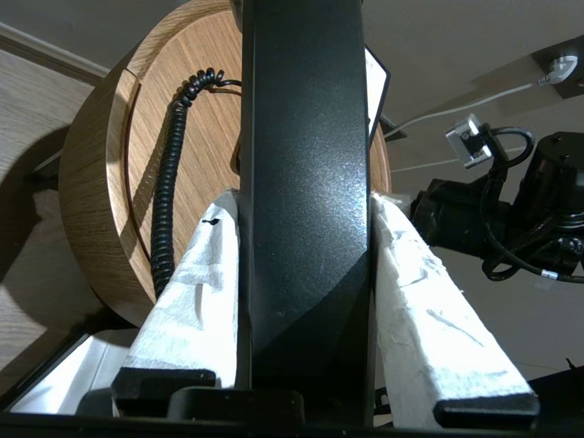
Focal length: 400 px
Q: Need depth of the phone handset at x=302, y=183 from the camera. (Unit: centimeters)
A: Roughly 9.5cm.
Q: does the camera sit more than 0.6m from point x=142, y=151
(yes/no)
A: No.
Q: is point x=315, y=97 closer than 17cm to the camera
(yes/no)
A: Yes.
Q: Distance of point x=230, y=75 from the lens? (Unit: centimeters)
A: Roughly 40.9cm.
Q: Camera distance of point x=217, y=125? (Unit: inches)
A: Roughly 15.6in.
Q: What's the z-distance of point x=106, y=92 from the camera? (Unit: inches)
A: Roughly 12.7in.
